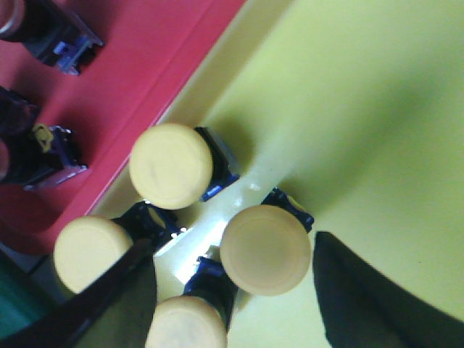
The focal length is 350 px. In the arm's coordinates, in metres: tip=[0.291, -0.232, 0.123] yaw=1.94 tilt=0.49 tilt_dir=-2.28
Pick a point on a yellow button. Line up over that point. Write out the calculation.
Yellow button: at (264, 249)
Where the gripper would land: (253, 248)
Error right in the picture ≈ 0.005 m
Error up in the picture ≈ -0.001 m
Picture right, in the arm's axes = (cos(yaw), sin(yaw)) = (cos(1.94), sin(1.94)) = (-0.361, 0.933)
Picture up, in the arm's axes = (-sin(yaw), cos(yaw)) = (-0.933, -0.361)
Move = error right × picture right + error up × picture up = 0.005 × (-0.361, 0.933) + (-0.001) × (-0.933, -0.361) = (-0.001, 0.005) m
New position = tip + move = (0.291, -0.232) + (-0.001, 0.005) = (0.290, -0.227) m
Length of the move = √((-0.001)² + 0.005²) = 0.005 m
Lined up already (within 0.02 m)? 0.005 < 0.02, so yes
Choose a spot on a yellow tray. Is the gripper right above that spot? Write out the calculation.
Yellow tray: at (334, 99)
Where the gripper would land: (253, 248)
Error right in the picture ≈ 0.038 m
Error up in the picture ≈ 0.075 m
Picture right, in the arm's axes = (cos(yaw), sin(yaw)) = (cos(1.94), sin(1.94)) = (-0.361, 0.933)
Picture up, in the arm's axes = (-sin(yaw), cos(yaw)) = (-0.933, -0.361)
Move = error right × picture right + error up × picture up = 0.038 × (-0.361, 0.933) + 0.075 × (-0.933, -0.361) = (-0.084, 0.008) m
New position = tip + move = (0.291, -0.232) + (-0.084, 0.008) = (0.207, -0.224) m
Length of the move = √((-0.084)² + 0.008²) = 0.084 m
Lined up (within 0.02 m)? 0.084 ≥ 0.02, so no
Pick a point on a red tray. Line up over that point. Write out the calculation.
Red tray: at (158, 40)
Where the gripper would land: (253, 248)
Error right in the picture ≈ -0.071 m
Error up in the picture ≈ 0.122 m
Picture right, in the arm's axes = (cos(yaw), sin(yaw)) = (cos(1.94), sin(1.94)) = (-0.361, 0.933)
Picture up, in the arm's axes = (-sin(yaw), cos(yaw)) = (-0.933, -0.361)
Move = error right × picture right + error up × picture up = -0.071 × (-0.361, 0.933) + 0.122 × (-0.933, -0.361) = (-0.088, -0.110) m
New position = tip + move = (0.291, -0.232) + (-0.088, -0.110) = (0.203, -0.342) m
Length of the move = √((-0.088)² + (-0.110)²) = 0.141 m
Lined up already (within 0.02 m)? 0.141 ≥ 0.02, so no
